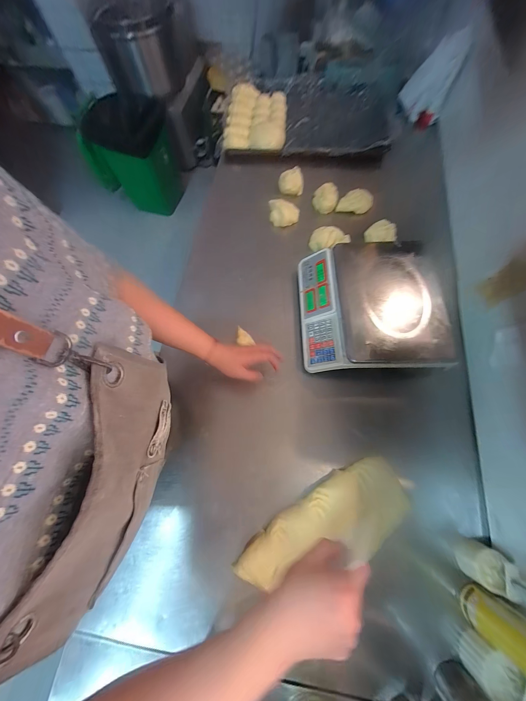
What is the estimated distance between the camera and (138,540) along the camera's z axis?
498 mm

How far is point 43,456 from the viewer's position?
7.15 inches

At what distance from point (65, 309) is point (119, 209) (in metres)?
1.27

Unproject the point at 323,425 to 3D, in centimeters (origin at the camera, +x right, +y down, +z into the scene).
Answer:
(15.3, 18.8, 59.4)

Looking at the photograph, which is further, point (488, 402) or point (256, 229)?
point (256, 229)

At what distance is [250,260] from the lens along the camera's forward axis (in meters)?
0.87

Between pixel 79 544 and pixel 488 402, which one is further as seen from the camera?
pixel 488 402

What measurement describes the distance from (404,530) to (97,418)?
2.580 feet

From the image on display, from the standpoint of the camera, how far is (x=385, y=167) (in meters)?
0.96

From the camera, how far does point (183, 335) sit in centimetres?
45.1

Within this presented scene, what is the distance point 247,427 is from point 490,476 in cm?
52.2

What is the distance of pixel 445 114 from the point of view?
837 millimetres

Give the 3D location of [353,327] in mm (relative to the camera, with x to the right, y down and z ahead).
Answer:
(214, -53, 561)

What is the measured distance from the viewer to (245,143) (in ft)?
4.22

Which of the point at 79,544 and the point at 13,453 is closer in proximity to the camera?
the point at 13,453

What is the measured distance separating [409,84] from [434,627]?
5.665 ft

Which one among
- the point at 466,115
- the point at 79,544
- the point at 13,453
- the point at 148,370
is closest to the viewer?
the point at 13,453

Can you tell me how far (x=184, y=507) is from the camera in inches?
20.38

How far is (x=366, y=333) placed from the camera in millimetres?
547

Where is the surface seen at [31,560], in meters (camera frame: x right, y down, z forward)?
(-0.172, 0.156, 0.176)

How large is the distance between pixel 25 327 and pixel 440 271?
82.4 cm

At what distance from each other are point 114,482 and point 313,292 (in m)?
0.59

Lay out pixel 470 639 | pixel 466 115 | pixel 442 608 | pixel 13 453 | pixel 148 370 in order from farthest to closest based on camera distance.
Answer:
1. pixel 466 115
2. pixel 442 608
3. pixel 470 639
4. pixel 148 370
5. pixel 13 453
